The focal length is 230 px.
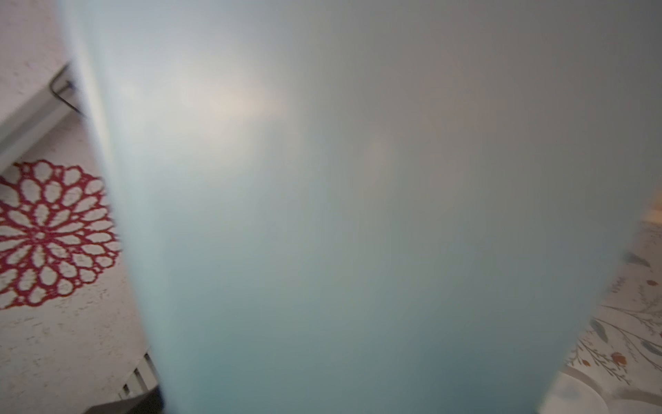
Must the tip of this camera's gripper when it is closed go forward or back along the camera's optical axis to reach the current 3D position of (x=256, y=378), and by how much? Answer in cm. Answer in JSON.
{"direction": "back", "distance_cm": 1.8}

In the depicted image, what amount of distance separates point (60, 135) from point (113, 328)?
1.099 feet

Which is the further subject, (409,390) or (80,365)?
(80,365)

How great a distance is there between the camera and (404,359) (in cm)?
8.4

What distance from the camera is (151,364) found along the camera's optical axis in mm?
485

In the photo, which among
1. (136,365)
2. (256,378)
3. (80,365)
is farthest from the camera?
(136,365)

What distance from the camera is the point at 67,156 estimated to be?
0.341 metres

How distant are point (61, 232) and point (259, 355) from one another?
0.477 m

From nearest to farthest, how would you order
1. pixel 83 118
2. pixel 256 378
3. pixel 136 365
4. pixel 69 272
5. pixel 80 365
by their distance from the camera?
1. pixel 256 378
2. pixel 83 118
3. pixel 69 272
4. pixel 80 365
5. pixel 136 365

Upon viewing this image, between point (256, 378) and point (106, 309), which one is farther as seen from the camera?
point (106, 309)

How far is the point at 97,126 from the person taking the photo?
10.1 centimetres

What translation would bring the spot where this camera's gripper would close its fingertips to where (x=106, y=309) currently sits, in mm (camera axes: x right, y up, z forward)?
(-410, -133, 331)

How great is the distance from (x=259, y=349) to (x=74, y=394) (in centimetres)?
62.0

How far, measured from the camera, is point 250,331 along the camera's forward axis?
0.081m

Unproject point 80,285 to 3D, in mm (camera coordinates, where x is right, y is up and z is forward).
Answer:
(-418, -131, 389)

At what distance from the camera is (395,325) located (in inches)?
3.28

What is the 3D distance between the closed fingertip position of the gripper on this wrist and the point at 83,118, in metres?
0.469

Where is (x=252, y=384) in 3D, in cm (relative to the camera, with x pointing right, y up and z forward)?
(-2.5, -5.6, 7.7)

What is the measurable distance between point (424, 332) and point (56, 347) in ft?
1.968

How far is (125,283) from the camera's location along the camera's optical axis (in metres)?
0.440

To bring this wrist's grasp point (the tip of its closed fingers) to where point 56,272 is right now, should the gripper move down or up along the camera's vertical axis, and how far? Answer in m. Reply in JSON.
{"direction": "down", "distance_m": 0.051}

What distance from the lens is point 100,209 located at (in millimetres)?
385

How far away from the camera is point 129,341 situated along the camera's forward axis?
1.543 feet

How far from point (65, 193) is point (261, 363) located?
1.530ft

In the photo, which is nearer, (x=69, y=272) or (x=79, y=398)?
(x=69, y=272)

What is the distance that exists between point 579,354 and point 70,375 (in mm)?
770

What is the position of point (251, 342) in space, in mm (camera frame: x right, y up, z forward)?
(-27, -46, 81)
